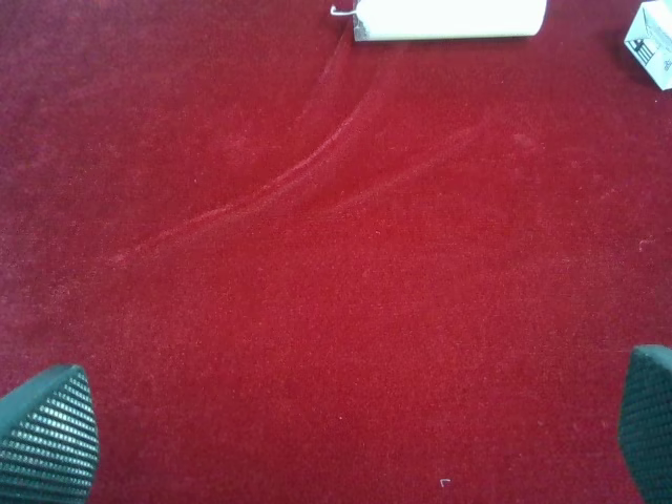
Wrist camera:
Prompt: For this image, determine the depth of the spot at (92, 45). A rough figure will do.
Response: 535 mm

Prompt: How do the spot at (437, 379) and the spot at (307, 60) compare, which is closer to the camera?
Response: The spot at (437, 379)

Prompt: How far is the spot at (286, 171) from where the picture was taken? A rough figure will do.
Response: 467 mm

